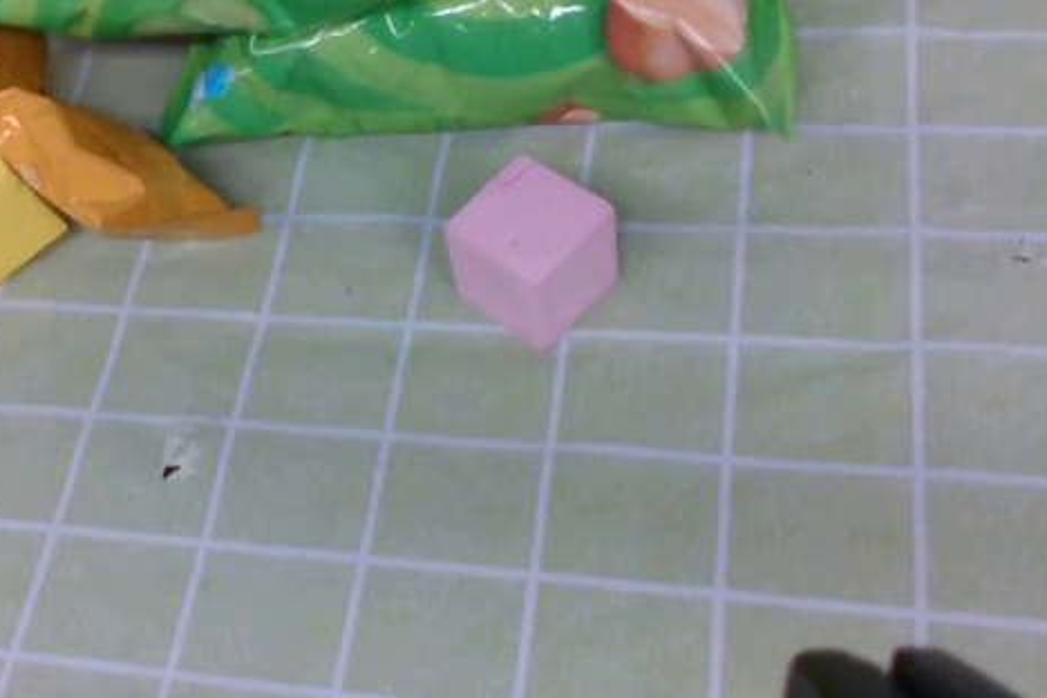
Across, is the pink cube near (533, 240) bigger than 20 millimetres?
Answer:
Yep
